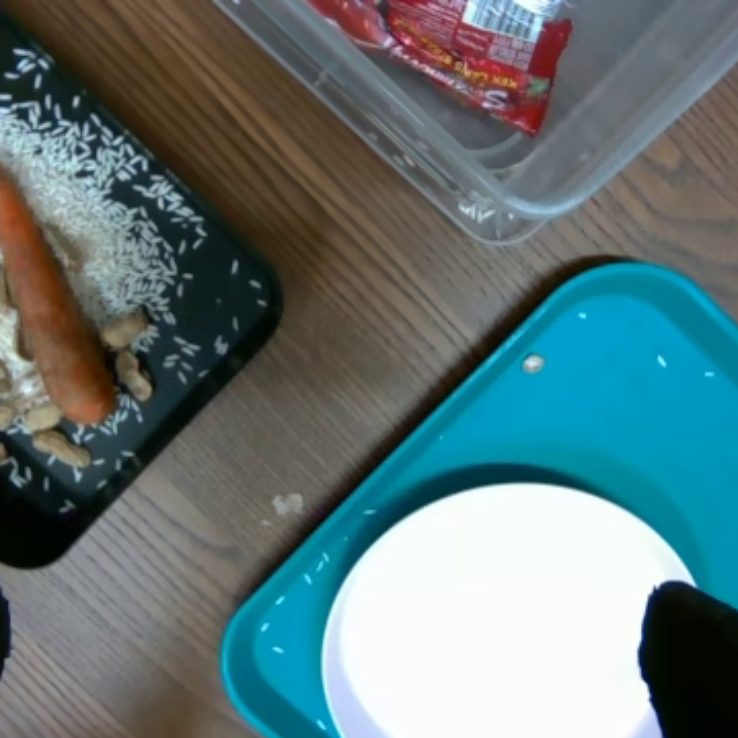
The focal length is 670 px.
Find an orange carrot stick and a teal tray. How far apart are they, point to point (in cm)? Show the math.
Orange carrot stick: pixel (66, 350), depth: about 29.9 cm
Teal tray: pixel (660, 420), depth: about 31.8 cm
Offset across the image: about 27.8 cm
Depth offset = 31.8 - 29.9 = 1.9 cm
Distance = sqrt(offset across the image^2 + depth offset^2) = sqrt(27.8^2 + 1.9^2) = 27.9 cm
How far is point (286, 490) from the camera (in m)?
0.34
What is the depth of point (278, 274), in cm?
31.7
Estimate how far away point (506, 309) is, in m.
0.32
